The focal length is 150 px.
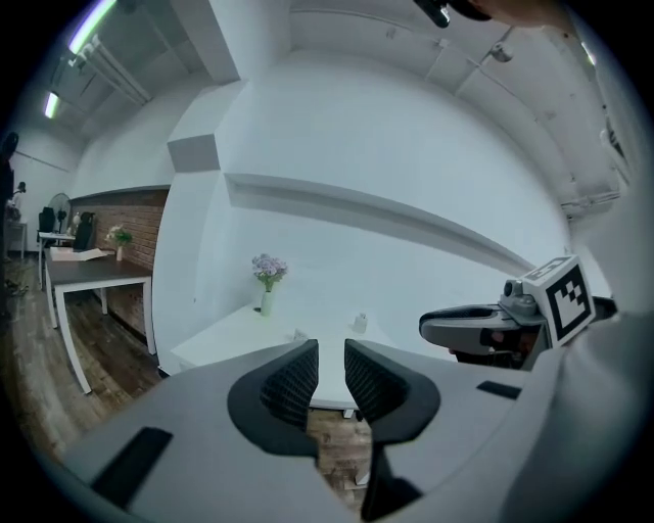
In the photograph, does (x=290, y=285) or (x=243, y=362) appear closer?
(x=243, y=362)

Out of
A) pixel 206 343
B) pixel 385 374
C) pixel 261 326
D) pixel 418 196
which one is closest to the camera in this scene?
pixel 385 374

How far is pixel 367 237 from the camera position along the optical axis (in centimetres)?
90.6

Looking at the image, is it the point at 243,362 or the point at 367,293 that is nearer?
the point at 243,362

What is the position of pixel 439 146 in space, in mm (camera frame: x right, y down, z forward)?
(764, -819, 770)

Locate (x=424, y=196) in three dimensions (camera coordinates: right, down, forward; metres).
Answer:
(0.547, -0.392, 0.759)

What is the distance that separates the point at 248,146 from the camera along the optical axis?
2.348 ft

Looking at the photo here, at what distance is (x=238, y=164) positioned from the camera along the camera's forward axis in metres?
0.714

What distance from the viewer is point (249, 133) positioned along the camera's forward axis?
2.345 ft

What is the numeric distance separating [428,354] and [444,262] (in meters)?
0.694

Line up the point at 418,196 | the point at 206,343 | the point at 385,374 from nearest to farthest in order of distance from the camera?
1. the point at 385,374
2. the point at 206,343
3. the point at 418,196

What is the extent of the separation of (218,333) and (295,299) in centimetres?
47.3

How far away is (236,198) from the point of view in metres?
0.869

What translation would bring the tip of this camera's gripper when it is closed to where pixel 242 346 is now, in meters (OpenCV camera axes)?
(-0.297, 0.222, 0.333)

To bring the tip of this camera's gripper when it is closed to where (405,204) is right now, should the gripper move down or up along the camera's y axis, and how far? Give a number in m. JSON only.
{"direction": "up", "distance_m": 0.382}

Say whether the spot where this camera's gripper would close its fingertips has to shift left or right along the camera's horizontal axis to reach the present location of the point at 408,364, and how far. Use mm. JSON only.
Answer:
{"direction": "right", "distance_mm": 34}

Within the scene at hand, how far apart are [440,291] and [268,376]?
1.198m

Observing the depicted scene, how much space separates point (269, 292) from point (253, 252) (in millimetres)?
301

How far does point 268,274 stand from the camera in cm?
62.2

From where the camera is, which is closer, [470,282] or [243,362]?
[243,362]

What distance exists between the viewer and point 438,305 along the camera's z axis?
3.062 feet

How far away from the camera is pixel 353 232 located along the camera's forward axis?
2.960 feet

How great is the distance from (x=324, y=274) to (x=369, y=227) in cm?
39.4

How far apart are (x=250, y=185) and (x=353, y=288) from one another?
0.908 meters

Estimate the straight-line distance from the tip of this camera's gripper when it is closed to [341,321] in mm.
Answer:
836

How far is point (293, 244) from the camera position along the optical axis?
0.888 m

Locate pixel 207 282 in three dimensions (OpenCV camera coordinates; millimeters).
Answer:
(-717, 104, 775)
